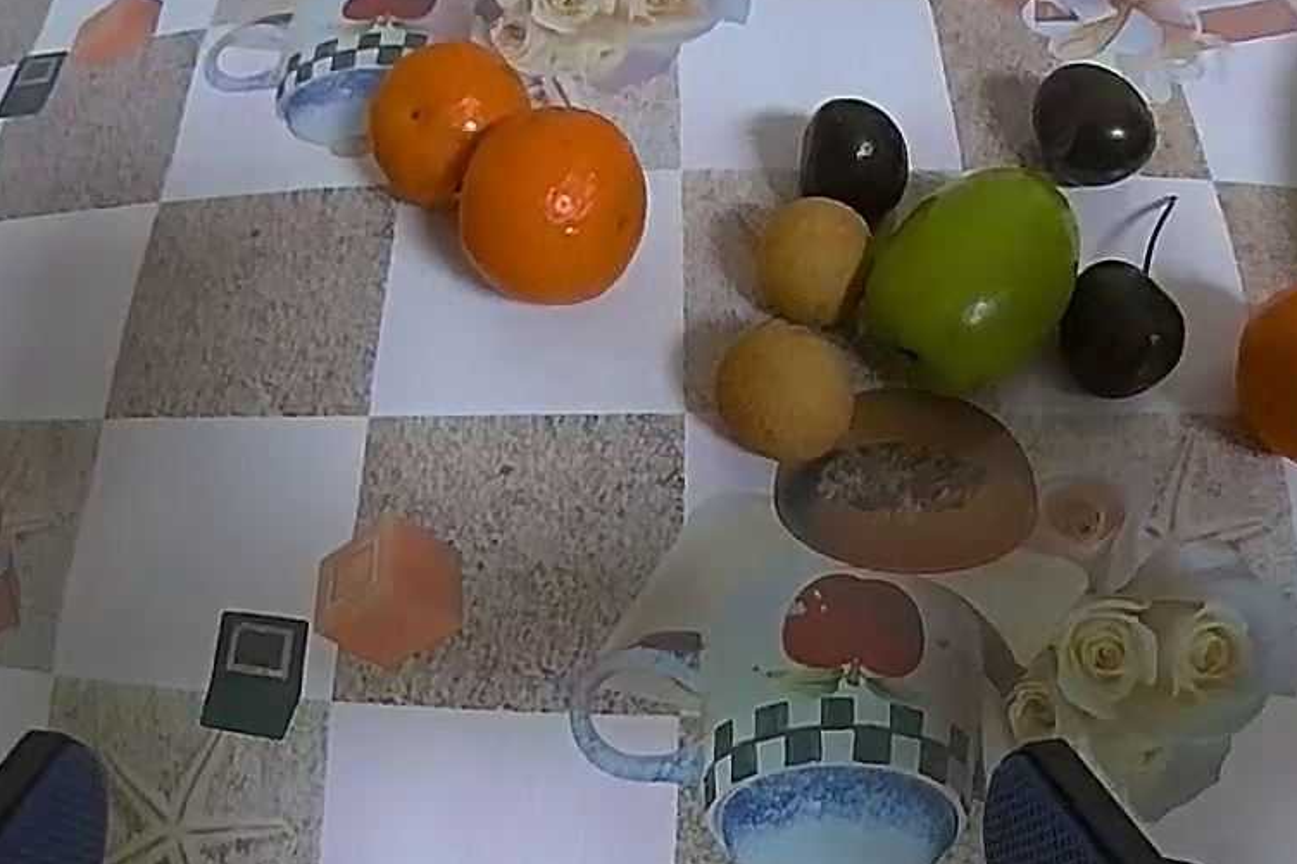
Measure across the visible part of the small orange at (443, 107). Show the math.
Actual span ≈ 3.7 cm
Opposite edges: (386, 179), (490, 50)
Apparent span = √((490 − 386)² + (179 − 50)²) = 166 px
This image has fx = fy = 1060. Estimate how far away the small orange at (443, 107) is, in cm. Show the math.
Distance from the camera = focal length × actual span / apparent span = 1060 × 3.7 / 166 = 23.6 cm
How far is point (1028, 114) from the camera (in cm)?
23.2
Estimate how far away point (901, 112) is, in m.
0.24
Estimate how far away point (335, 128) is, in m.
0.26
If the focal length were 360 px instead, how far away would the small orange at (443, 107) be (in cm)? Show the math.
Distance from the camera = focal length × actual span / apparent span = 360 × 3.7 / 166 = 8.0 cm
